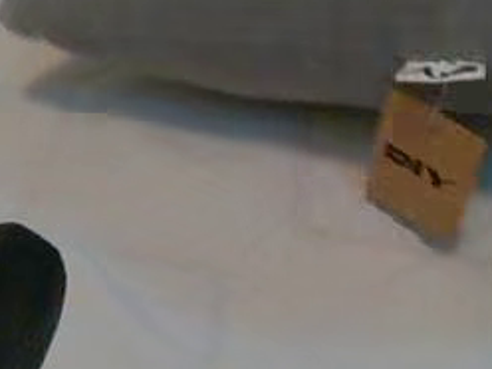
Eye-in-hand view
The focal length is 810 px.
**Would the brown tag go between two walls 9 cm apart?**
Yes.

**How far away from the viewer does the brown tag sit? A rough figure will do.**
29 cm.

